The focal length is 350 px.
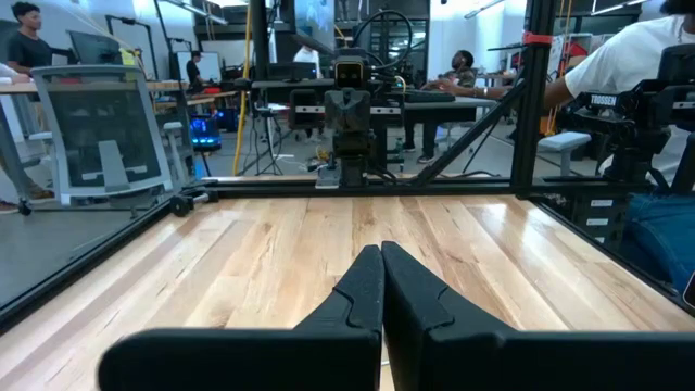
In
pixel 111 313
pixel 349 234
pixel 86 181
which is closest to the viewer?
pixel 111 313

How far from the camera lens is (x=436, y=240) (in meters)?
0.565

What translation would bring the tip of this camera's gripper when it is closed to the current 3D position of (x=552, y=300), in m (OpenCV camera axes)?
(0.226, 0.099, 0.298)

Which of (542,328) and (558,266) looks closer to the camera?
(542,328)

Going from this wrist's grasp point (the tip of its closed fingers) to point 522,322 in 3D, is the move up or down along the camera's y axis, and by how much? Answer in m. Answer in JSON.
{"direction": "down", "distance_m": 0.112}

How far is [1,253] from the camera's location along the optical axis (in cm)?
213.2

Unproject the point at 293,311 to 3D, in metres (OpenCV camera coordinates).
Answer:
(-0.065, 0.129, 0.404)

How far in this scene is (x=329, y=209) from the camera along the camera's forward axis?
711mm

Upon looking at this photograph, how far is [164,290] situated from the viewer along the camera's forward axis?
45.0 cm

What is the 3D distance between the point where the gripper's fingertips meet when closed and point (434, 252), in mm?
436

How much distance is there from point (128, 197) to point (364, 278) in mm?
2370

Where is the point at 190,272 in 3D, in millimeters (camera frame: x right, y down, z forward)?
(-224, 102, 490)

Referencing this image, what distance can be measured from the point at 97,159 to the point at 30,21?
8.127 feet

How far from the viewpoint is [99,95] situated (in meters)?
1.860

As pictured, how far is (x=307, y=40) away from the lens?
1072 mm

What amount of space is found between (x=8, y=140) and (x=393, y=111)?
3.490 m

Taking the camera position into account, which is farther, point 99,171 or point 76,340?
point 99,171

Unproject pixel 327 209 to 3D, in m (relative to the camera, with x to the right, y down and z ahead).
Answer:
(-0.046, 0.020, 0.711)

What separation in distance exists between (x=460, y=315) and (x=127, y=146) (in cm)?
230.1

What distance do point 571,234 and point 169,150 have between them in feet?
7.322

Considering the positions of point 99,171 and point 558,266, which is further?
point 99,171

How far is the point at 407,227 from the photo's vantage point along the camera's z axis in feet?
2.017

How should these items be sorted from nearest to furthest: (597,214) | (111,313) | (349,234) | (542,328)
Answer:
1. (542,328)
2. (111,313)
3. (349,234)
4. (597,214)

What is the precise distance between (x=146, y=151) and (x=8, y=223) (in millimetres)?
1565

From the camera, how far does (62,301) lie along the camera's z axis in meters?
0.430

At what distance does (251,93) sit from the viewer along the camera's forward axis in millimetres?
1148

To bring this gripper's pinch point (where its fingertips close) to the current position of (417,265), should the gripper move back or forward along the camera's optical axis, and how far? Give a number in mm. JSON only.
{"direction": "back", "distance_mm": 25}
